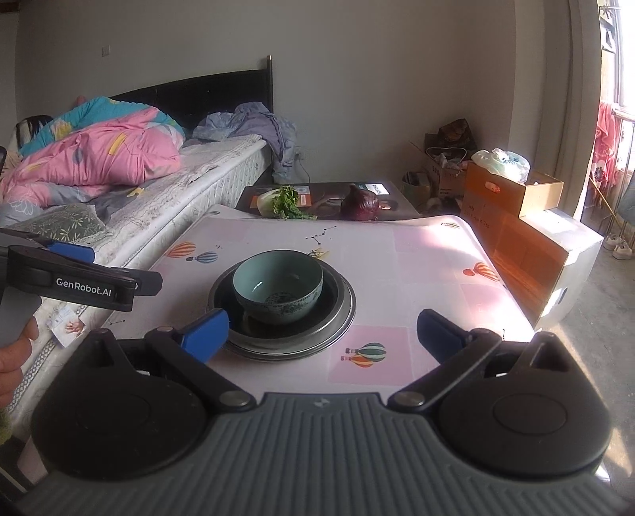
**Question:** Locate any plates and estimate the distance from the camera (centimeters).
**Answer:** (x=337, y=314), 33.9 centimetres

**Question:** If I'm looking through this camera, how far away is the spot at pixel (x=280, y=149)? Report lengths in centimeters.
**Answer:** approximately 161.5 centimetres

